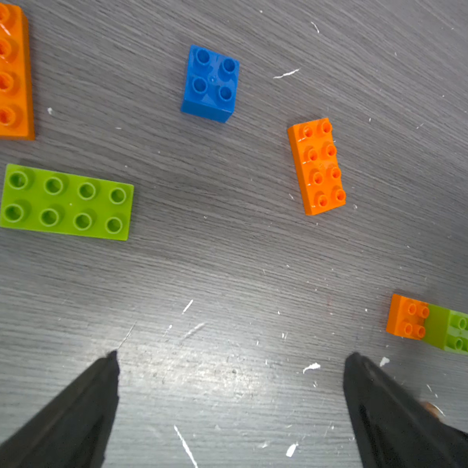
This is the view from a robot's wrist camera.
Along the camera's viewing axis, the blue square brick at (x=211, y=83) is sixteen centimetres out.
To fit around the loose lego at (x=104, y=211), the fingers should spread three centimetres.
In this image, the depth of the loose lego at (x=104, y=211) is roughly fifteen centimetres.
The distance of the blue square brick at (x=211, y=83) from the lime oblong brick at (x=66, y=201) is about eleven centimetres.
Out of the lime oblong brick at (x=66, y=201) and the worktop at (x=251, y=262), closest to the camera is the lime oblong brick.
